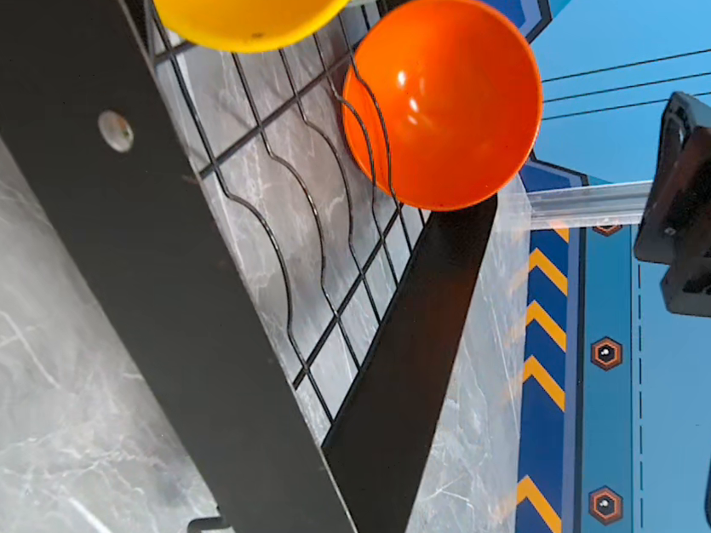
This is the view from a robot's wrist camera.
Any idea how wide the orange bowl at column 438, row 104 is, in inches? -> 4.6 in
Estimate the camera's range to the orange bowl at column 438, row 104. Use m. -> 0.337 m
